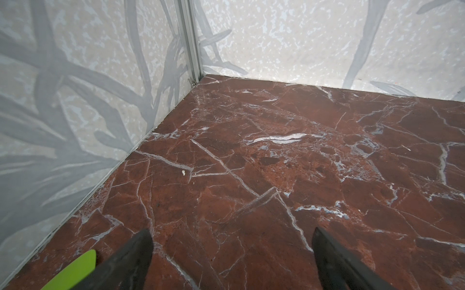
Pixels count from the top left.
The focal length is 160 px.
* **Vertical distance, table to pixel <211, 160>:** 0 mm
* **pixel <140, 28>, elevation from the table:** 120 mm
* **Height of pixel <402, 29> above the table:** 97 mm
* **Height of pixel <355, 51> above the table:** 59 mm
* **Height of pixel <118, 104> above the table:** 34 mm
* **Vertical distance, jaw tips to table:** 81 mm
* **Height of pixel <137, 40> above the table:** 105 mm
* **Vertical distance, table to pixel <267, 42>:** 67 mm
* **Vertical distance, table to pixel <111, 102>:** 43 mm
